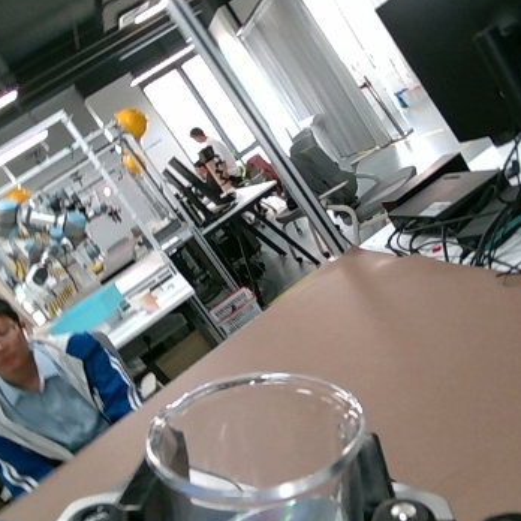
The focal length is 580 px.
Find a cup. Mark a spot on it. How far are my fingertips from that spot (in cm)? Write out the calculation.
Where the fingertips would meet: pixel (268, 458), depth ≈ 16.4 cm
Cup: pixel (253, 454), depth ≈ 16.6 cm
Forward = object depth - fingertip depth = 16.6 - 16.4 = 0.2 cm
Right of the fingertips ≈ -0.4 cm
Down from the fingertips ≈ -0.1 cm
Distance = sqrt(forward^2 + right^2 + down^2) = sqrt(0.2^2 + (-0.4)^2 + (-0.1)^2) = 0.5 cm
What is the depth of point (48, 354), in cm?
182.8
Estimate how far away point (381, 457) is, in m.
0.14
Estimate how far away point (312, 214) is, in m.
1.49
